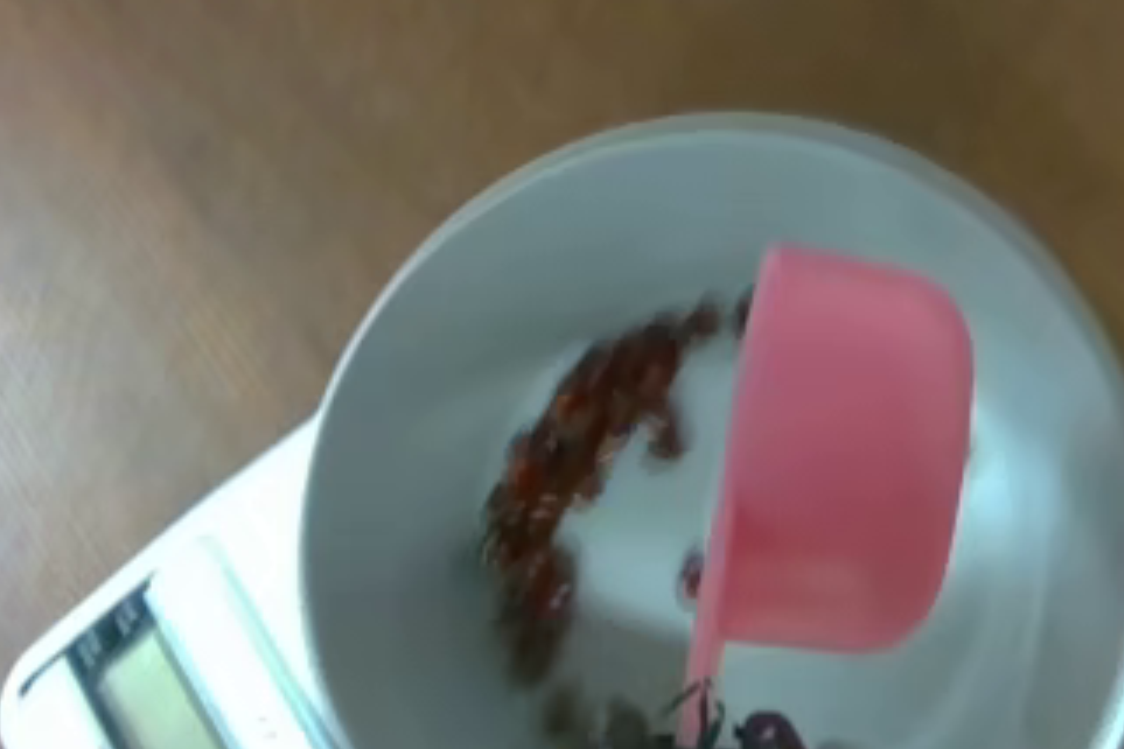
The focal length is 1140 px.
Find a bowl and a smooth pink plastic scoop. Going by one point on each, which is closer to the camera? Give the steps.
Bowl: pixel (621, 232), depth ≈ 19.1 cm
Smooth pink plastic scoop: pixel (852, 390), depth ≈ 11.7 cm
Compare the depths: 11.7 < 19.1
Closer: smooth pink plastic scoop
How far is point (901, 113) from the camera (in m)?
0.265
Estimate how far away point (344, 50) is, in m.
0.290
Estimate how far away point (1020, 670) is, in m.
0.178
